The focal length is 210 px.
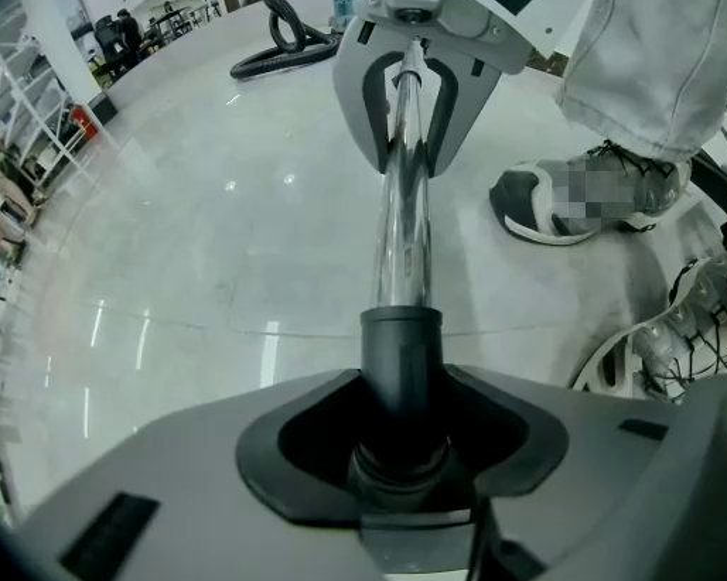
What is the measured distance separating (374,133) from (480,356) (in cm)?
18.8

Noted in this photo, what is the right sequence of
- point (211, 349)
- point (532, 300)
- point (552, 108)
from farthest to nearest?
point (552, 108) > point (211, 349) > point (532, 300)

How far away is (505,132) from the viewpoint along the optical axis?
23.7 cm

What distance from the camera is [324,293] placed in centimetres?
18.2

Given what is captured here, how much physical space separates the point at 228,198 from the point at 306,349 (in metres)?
0.216

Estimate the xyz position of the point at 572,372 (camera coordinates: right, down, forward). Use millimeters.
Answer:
(176, 79, 129)

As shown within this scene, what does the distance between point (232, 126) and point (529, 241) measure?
523mm

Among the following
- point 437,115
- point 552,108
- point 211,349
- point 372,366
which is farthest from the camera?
point 552,108

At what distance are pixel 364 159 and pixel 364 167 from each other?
18 millimetres

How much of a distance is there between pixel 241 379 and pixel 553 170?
336 mm

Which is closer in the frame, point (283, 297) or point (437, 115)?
point (437, 115)

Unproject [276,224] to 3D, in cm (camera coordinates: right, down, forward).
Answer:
(-9.3, -6.8, 21.4)

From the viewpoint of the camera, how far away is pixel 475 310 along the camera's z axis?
0.161 meters

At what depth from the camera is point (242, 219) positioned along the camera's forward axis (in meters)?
0.222

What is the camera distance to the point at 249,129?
0.984ft

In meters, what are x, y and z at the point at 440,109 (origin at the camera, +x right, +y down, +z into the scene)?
(0.053, -0.133, 0.117)

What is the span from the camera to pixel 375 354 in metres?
0.098

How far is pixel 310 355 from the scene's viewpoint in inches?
6.57

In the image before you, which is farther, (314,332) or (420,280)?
(314,332)

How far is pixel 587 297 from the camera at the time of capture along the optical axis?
145 millimetres

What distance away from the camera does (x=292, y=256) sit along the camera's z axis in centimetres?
19.8

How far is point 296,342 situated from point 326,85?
50.8 centimetres

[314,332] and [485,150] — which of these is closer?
[314,332]
